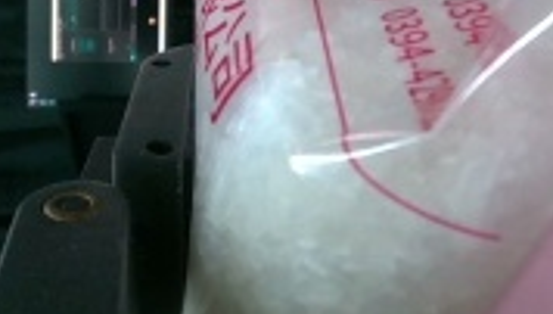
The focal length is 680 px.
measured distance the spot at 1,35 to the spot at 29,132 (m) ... 0.28
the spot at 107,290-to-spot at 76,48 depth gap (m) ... 1.49
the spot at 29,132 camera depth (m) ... 1.86
